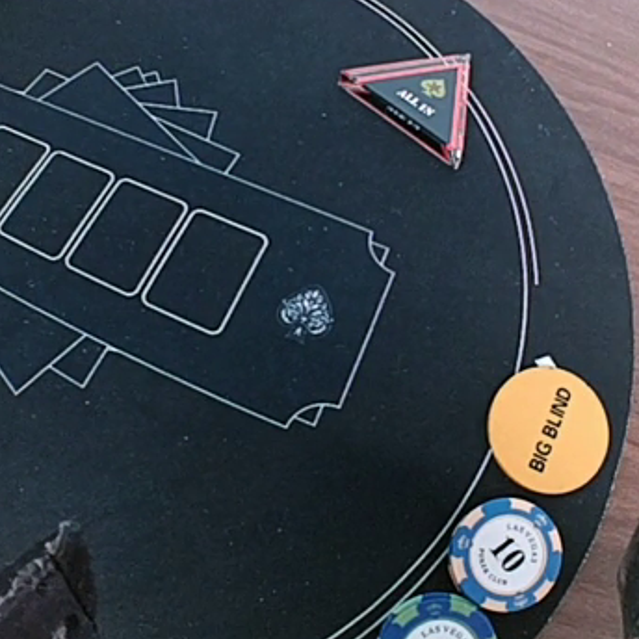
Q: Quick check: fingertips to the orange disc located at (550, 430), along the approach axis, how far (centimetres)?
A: 10.7 centimetres.
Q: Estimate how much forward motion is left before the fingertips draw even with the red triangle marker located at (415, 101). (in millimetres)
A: 223 millimetres.
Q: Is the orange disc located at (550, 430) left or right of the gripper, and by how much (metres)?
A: 0.070 metres right.
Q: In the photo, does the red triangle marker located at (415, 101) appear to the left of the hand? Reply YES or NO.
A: NO.
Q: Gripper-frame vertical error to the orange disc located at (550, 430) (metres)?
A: 0.065 metres down.
